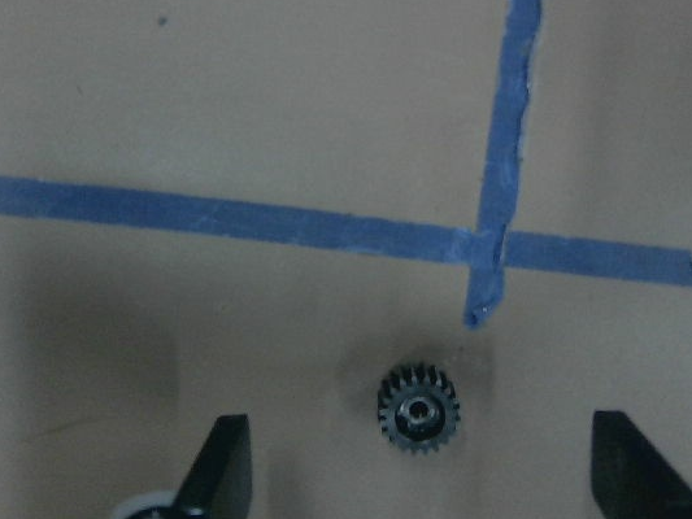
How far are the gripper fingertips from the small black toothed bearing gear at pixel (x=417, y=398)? 0.009m.
